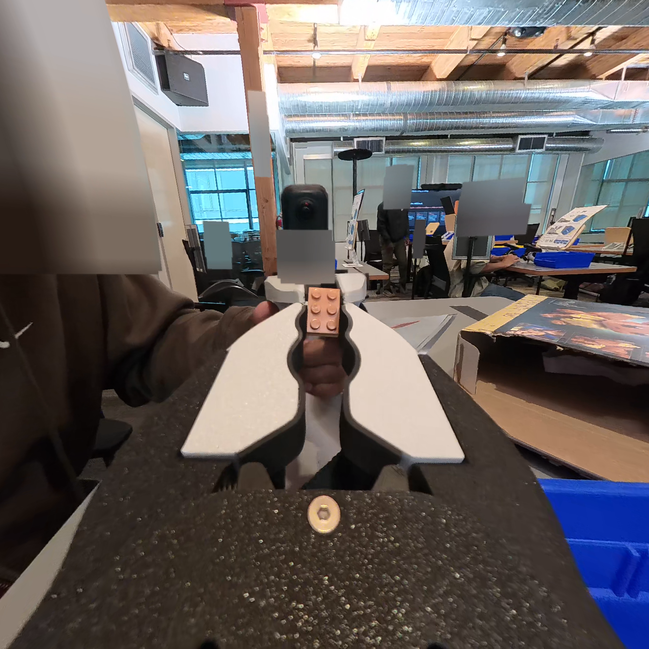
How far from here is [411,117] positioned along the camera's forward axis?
4631 mm

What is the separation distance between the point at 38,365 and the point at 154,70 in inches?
175.25

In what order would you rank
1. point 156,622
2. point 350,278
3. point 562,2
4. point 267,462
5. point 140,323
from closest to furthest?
point 156,622 < point 267,462 < point 350,278 < point 140,323 < point 562,2

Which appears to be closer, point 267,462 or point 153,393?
point 267,462

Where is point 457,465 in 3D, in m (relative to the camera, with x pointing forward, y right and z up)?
(0.063, 0.031, -0.032)

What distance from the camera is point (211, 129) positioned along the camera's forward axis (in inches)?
148.76

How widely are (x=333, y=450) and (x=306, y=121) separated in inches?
222.29

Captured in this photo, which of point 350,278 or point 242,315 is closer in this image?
point 350,278

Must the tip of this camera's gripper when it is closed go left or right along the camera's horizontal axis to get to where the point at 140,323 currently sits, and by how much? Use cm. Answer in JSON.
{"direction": "left", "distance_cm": 23.9}

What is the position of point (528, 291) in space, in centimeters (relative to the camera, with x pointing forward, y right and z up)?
(433.5, 324.2, 51.9)

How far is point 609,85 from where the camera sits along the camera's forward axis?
405.7 centimetres

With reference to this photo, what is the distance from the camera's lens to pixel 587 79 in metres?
4.242

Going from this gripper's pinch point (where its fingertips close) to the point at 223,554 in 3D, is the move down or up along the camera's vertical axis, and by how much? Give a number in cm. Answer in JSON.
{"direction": "down", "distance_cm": 4.6}

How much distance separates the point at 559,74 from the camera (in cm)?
424.3

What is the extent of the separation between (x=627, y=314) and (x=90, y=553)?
0.575 m

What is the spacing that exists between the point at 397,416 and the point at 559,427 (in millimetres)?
316

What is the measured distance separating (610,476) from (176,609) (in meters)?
0.325

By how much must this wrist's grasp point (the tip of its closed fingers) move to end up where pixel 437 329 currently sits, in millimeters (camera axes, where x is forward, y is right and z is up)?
(186, 137, -14)

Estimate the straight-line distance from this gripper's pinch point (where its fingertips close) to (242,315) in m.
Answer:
0.223

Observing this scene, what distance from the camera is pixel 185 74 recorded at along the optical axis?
337.2 centimetres

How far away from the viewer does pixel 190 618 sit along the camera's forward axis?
0.038 m

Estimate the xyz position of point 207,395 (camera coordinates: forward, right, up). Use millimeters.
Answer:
(77, -33, -20)

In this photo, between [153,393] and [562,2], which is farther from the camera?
[562,2]

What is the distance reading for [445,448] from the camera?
6.6cm

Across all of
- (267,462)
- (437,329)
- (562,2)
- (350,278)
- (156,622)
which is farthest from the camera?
(562,2)

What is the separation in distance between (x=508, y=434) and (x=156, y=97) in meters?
4.523

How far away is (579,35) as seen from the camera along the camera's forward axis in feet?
10.837
